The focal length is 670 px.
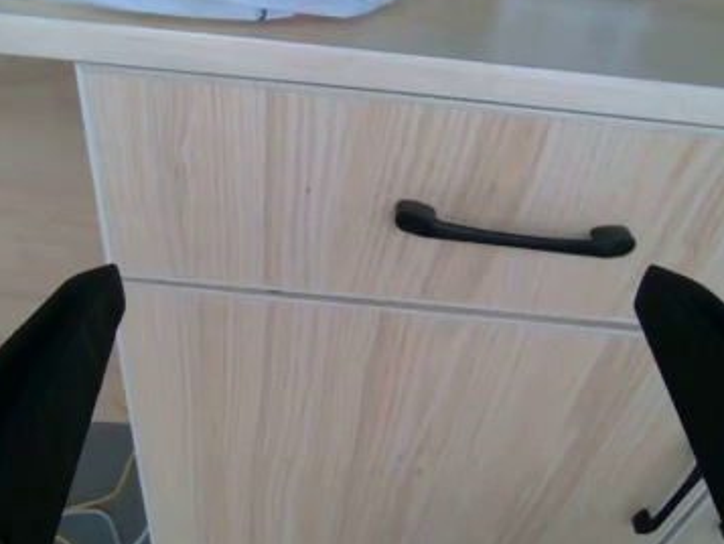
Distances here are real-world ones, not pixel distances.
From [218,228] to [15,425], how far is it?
29.0cm

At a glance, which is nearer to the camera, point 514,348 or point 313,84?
point 313,84

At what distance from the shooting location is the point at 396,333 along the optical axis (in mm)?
420

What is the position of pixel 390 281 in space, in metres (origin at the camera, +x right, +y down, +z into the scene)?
(0.016, 0.006, 0.393)

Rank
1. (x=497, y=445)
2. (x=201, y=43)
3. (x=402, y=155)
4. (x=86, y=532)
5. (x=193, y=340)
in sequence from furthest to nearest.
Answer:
1. (x=86, y=532)
2. (x=497, y=445)
3. (x=193, y=340)
4. (x=402, y=155)
5. (x=201, y=43)

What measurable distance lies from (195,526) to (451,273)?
0.345 meters

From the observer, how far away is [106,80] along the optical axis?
12.35 inches

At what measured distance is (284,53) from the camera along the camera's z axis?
0.304 metres

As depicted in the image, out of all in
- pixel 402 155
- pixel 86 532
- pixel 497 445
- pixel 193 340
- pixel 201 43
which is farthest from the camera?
pixel 86 532

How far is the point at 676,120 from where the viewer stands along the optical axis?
329 millimetres

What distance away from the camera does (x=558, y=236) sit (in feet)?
1.227

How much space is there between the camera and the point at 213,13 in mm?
294

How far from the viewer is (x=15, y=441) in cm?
8.1

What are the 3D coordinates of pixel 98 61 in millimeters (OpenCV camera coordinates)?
(-118, -93, 303)

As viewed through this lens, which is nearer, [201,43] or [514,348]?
[201,43]

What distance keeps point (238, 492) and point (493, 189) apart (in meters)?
0.330

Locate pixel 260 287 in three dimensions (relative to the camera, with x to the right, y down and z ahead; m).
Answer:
(-0.060, 0.009, 0.394)

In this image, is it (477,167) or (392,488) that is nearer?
(477,167)

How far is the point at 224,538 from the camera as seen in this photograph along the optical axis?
58.3 cm

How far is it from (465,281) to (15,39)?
0.255 metres

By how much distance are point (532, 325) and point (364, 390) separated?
4.67 inches

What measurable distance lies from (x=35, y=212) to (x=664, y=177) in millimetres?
863

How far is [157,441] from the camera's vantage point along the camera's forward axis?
49.2 centimetres
